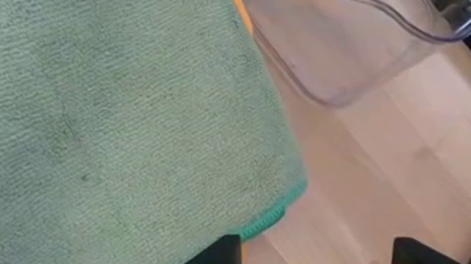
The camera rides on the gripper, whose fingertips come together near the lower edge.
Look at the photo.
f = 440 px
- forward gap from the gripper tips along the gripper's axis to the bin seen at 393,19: 269 mm
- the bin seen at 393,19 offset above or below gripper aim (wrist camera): Up by 51 mm
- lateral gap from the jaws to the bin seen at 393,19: Right by 76 mm
